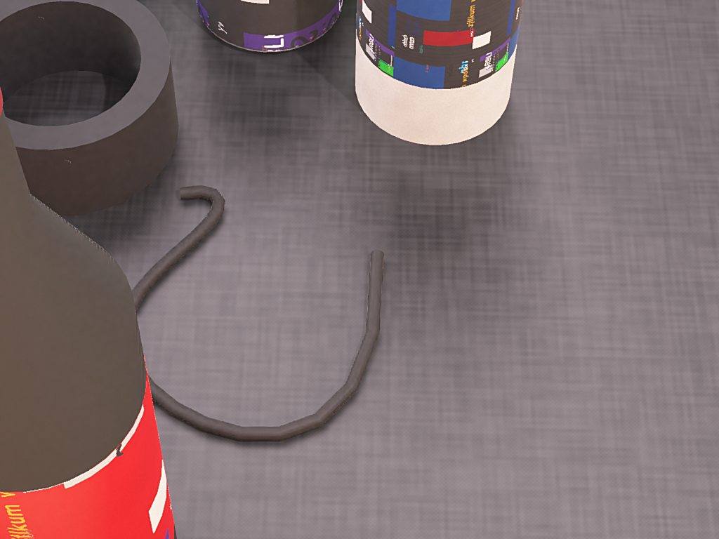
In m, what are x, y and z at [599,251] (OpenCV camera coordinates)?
(0.109, -0.008, 0.720)

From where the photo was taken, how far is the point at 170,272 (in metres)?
0.71

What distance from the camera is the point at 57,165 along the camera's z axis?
69.6cm

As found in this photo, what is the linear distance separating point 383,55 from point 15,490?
0.31 meters

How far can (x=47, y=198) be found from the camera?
0.71m

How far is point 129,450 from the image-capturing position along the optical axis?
499 millimetres

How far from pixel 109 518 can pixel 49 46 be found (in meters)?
0.32

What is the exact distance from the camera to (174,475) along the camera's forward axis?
2.136ft

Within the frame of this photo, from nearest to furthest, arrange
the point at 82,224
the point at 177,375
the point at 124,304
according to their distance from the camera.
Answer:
the point at 124,304
the point at 177,375
the point at 82,224

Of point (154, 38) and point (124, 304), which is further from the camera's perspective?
point (154, 38)

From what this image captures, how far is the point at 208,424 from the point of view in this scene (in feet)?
2.16

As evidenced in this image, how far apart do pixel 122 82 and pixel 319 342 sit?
0.18 m

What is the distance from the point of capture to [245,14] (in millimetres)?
760

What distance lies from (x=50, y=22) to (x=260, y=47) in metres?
0.10

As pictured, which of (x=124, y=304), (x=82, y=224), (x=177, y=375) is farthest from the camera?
(x=82, y=224)

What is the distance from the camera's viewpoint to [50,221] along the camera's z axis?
0.44 metres

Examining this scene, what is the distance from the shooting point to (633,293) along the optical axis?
70.7cm

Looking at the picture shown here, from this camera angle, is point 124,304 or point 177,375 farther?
point 177,375

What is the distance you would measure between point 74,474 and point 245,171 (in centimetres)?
28.5

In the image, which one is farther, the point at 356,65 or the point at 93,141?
the point at 356,65

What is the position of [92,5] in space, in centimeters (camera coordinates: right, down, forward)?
(-12.4, -12.3, 73.6)

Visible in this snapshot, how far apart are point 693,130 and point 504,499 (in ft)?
0.73

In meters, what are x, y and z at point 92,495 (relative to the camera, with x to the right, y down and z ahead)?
(-0.084, 0.071, 0.496)
